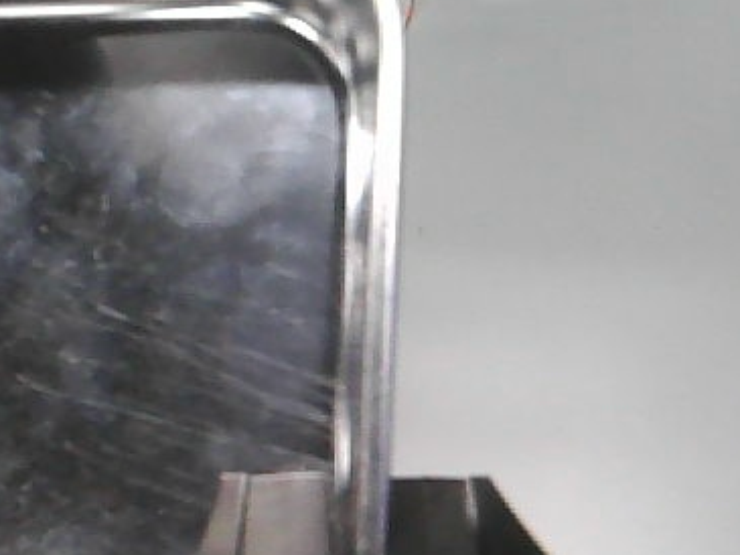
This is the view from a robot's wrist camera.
What's the depth to the surface at [714, 37]? (Unit: millimetres) Answer in JSON.

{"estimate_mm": 1113}

What distance separates the surface at [728, 51] from the camera? (Unit: millimetres) Answer in JSON.

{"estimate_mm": 1101}

Estimate how far from the lens the surface at [102, 264] is. (Unit: millimetres) Answer in JSON.

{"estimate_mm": 185}

Which is closer: the surface at [126, 525], the surface at [599, 525]? Answer in JSON.

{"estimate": "surface at [126, 525]"}

What distance is the surface at [29, 197] from the camera at? (Unit: millimetres) Answer in JSON.

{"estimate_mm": 190}

